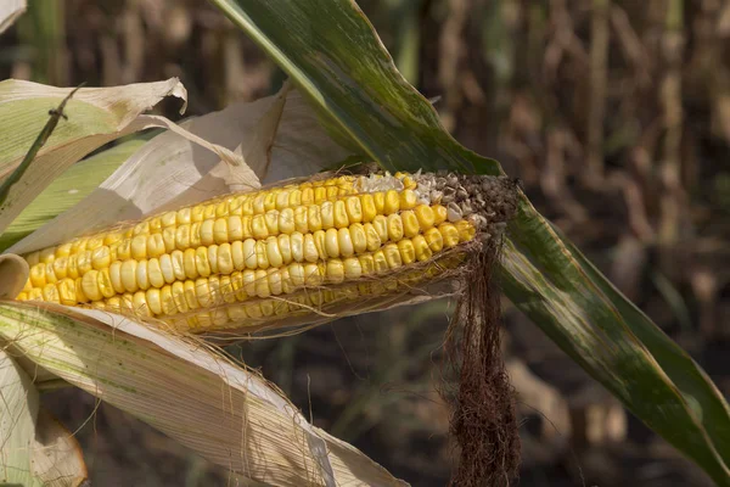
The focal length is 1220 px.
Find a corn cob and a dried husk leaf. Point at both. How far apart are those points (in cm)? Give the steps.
Corn cob: pixel (278, 250), depth ~ 41.3 cm
Dried husk leaf: pixel (197, 167), depth ~ 45.7 cm
Difference across the image ~ 4.5 cm
Depth difference = 45.7 - 41.3 = 4.4 cm
Straight-line distance = sqrt(difference across the image**2 + depth difference**2) = sqrt(4.5**2 + 4.4**2) = 6.3 cm
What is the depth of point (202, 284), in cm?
42.1
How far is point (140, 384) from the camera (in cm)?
42.0
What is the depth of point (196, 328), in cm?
43.2
